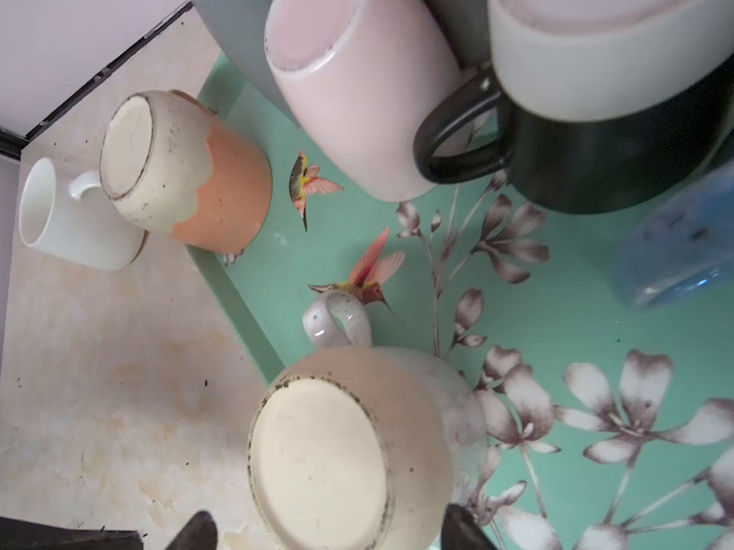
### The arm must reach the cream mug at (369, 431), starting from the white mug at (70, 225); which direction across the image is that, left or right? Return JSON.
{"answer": "right"}

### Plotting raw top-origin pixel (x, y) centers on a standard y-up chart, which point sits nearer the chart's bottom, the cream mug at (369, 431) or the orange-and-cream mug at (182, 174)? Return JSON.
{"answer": "the orange-and-cream mug"}

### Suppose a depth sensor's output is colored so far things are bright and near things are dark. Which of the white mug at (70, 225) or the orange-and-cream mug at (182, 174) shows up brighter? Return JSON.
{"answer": "the white mug"}

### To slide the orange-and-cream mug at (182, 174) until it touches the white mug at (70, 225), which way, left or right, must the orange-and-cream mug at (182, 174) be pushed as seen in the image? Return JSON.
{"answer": "left"}

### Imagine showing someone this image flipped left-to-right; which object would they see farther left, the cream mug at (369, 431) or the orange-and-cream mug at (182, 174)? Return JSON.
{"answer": "the cream mug"}

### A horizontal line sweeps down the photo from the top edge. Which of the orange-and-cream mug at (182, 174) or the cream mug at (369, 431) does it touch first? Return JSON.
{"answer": "the orange-and-cream mug"}

